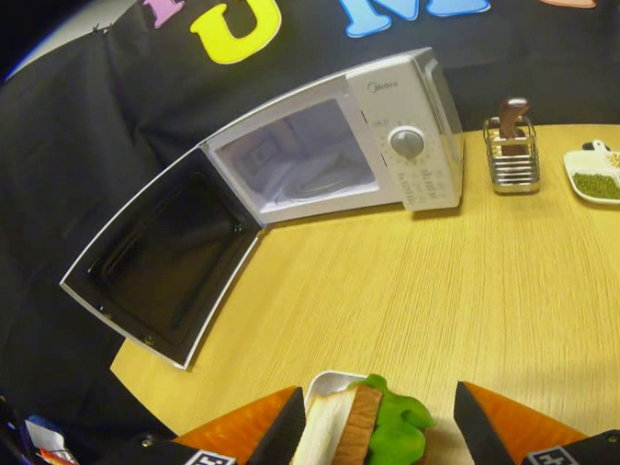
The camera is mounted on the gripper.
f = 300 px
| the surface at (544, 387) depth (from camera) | 15.3cm |
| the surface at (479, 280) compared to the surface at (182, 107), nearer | The surface at (479, 280) |
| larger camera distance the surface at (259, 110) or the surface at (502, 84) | The surface at (502, 84) |
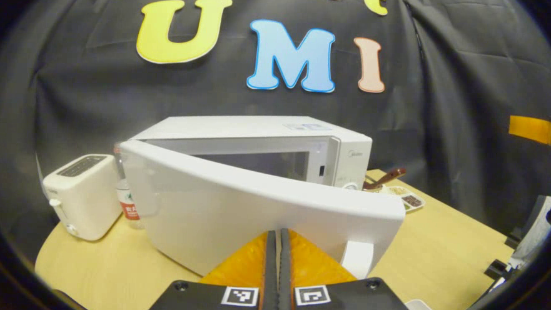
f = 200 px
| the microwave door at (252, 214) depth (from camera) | 15.9cm |
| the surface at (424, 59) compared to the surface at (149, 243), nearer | The surface at (149, 243) |
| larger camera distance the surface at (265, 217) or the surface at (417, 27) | The surface at (417, 27) |
